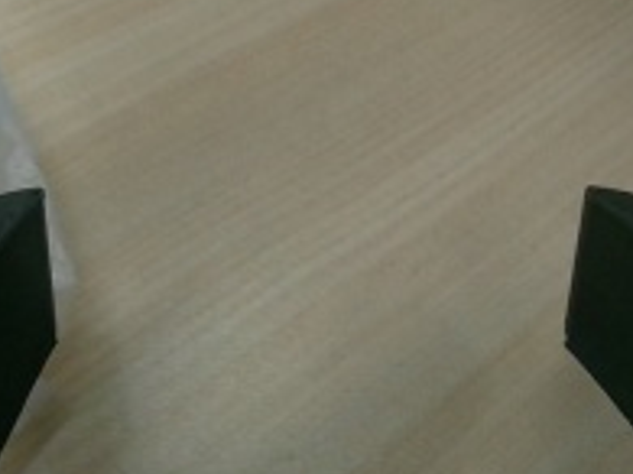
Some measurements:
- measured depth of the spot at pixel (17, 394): 0.083 metres
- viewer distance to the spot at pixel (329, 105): 0.149 metres
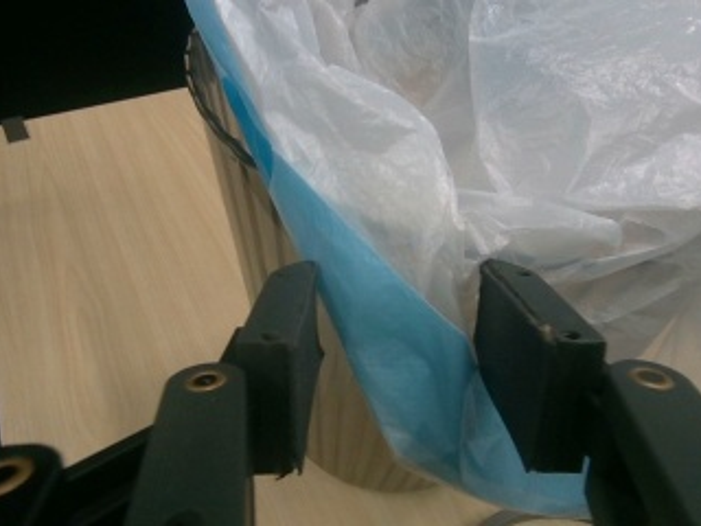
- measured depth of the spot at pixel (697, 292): 0.122 metres
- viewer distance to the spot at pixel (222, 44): 0.111 metres
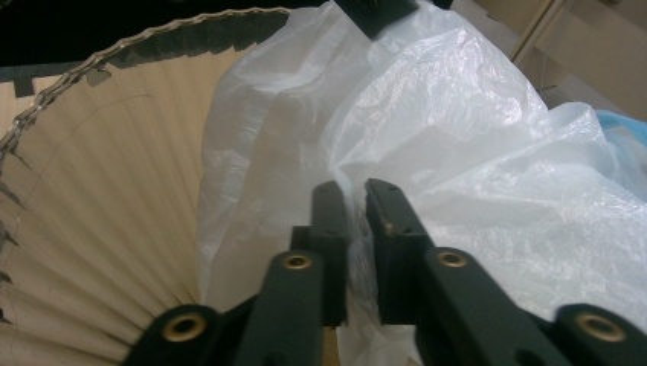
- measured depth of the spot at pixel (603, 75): 1.264 metres
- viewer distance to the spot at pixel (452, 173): 0.117 metres
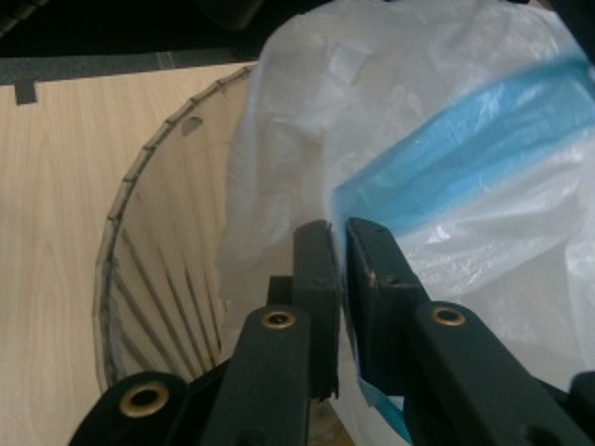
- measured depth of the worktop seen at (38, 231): 0.384 metres
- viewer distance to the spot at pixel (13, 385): 0.308 metres
